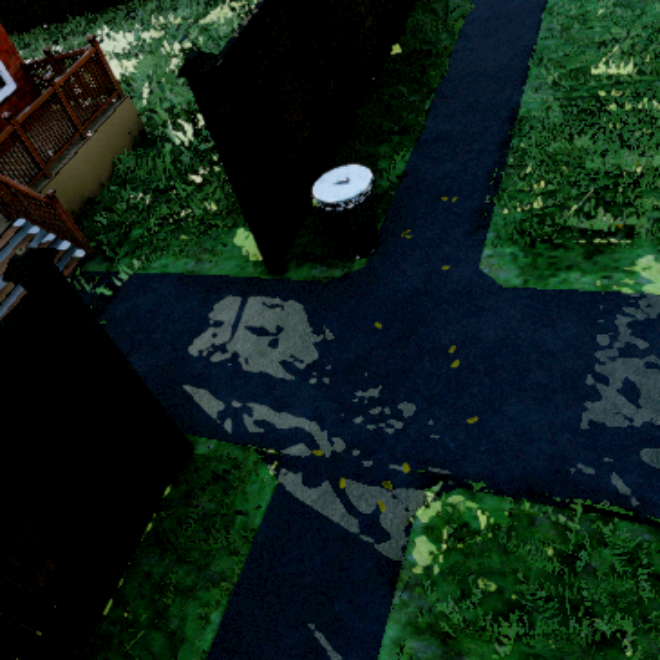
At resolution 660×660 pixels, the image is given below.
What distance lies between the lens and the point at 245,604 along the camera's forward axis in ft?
14.5

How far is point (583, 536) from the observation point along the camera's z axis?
4.34 metres

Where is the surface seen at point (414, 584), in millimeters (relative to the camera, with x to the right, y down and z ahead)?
(615, 1906, 4298)

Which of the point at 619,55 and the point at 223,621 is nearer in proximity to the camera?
the point at 223,621

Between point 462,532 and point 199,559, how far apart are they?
2180mm

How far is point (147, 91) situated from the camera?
1245 centimetres

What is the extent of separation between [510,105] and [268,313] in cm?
453

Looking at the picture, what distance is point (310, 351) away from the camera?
617 centimetres

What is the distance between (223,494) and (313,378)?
4.94 ft

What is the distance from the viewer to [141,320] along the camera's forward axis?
7.10 metres

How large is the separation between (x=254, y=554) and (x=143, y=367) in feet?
9.07

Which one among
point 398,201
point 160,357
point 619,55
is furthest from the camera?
point 619,55

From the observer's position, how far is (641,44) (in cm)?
873

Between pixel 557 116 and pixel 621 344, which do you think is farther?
pixel 557 116

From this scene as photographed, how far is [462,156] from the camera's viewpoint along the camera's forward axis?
793cm

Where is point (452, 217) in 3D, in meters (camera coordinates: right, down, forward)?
(1.38, -1.28, 7.12)

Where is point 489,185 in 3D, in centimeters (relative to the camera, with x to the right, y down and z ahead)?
(184, -169, 737)

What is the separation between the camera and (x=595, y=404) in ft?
16.6

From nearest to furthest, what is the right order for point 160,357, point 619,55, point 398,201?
1. point 160,357
2. point 398,201
3. point 619,55

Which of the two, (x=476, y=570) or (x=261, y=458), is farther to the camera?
(x=261, y=458)

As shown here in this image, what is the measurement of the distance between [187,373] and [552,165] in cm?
486

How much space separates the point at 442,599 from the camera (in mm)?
4196

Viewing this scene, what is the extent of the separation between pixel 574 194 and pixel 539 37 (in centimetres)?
395
